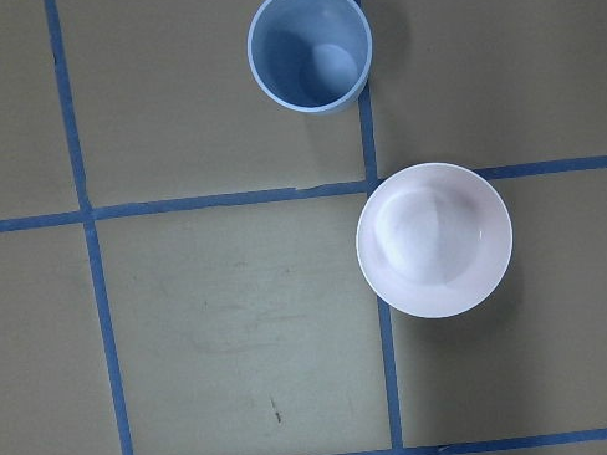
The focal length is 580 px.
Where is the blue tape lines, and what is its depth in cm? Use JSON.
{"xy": [96, 275], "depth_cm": 49.2}
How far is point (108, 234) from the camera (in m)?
0.487
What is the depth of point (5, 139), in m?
0.475
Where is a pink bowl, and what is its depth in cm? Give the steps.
Pixel: (433, 239)
Opposite edges: (356, 241), (513, 241)
Span in the image = 513 − 356 = 157 px
Actual span ≈ 12.3 cm
Distance = focal length × actual span ÷ span in the image = 580 × 12.3 ÷ 157 = 45.4 cm
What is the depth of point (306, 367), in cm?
50.4
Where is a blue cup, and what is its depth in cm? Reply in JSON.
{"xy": [309, 46], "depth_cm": 45.9}
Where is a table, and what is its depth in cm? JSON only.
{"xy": [229, 325], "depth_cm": 49.8}
